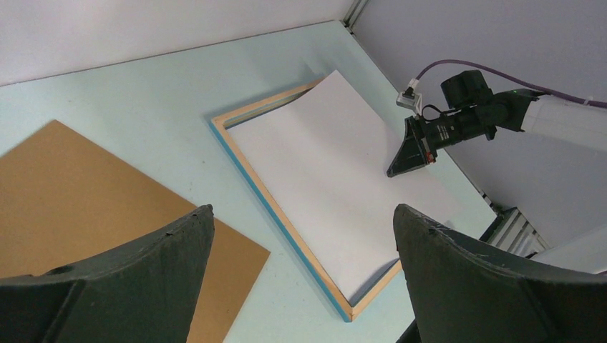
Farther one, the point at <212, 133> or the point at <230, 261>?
point at <212, 133>
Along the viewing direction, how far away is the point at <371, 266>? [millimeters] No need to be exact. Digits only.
585
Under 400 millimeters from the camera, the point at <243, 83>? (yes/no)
No
